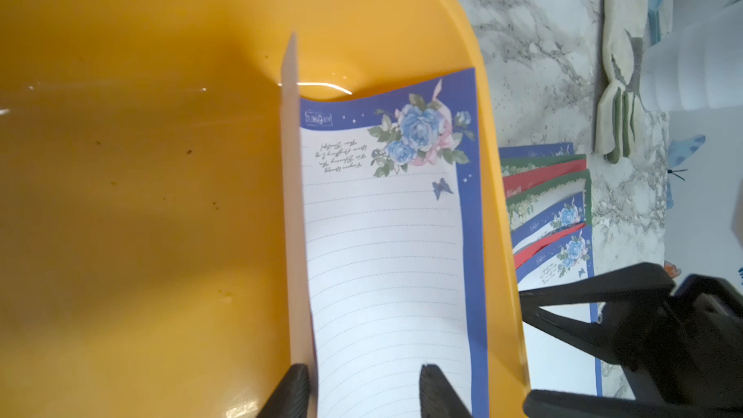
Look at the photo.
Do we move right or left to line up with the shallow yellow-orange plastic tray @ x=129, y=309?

left

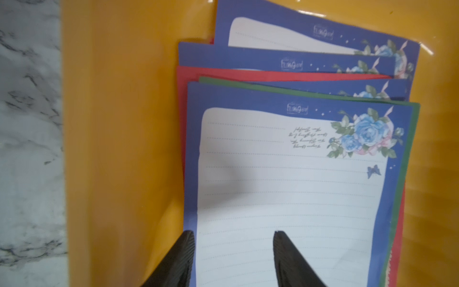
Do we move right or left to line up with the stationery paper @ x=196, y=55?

left

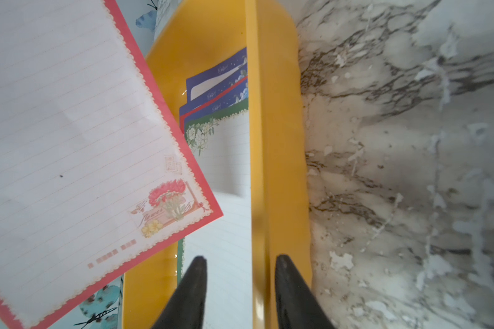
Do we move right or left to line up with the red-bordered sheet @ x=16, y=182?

left

